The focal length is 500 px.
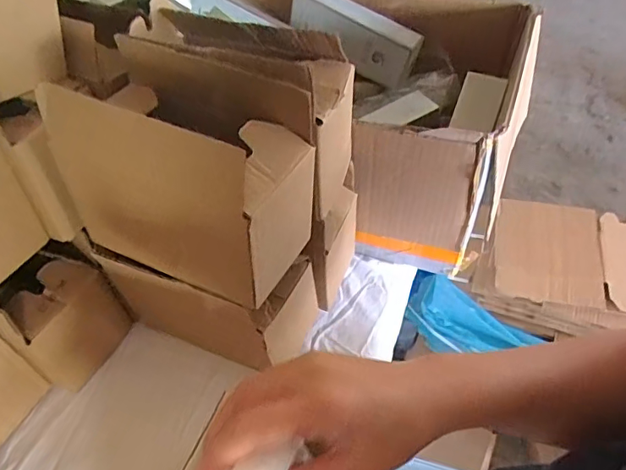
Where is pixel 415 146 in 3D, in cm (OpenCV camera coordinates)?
(10.4, -8.9, 50.2)

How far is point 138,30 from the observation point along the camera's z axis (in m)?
0.42

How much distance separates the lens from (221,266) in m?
0.39

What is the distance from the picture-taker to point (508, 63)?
33.64 inches

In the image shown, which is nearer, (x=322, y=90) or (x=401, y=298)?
(x=322, y=90)

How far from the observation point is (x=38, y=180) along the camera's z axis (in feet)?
1.37

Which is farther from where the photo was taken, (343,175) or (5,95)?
(343,175)

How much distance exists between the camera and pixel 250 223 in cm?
33.9

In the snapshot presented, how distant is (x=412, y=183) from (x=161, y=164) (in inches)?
11.77

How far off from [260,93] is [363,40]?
43.5 centimetres

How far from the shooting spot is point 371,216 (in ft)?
1.98

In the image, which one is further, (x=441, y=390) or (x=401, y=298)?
(x=401, y=298)

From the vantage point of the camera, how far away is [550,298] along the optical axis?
31.74 inches

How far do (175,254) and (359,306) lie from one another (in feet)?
0.90

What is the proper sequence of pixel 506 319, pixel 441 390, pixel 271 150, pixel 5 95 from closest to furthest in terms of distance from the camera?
pixel 441 390
pixel 271 150
pixel 5 95
pixel 506 319

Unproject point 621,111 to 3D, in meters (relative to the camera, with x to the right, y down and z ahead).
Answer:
(1.242, -0.499, 2.005)

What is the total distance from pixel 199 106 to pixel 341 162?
0.594 ft

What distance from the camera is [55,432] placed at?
0.50m

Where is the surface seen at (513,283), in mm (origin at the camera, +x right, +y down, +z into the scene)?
(333, 81, 829)

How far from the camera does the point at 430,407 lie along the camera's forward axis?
0.950 feet

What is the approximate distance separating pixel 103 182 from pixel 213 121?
103mm

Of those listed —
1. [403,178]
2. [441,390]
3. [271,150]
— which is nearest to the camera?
[441,390]

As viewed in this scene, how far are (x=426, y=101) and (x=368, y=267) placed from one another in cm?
22.5
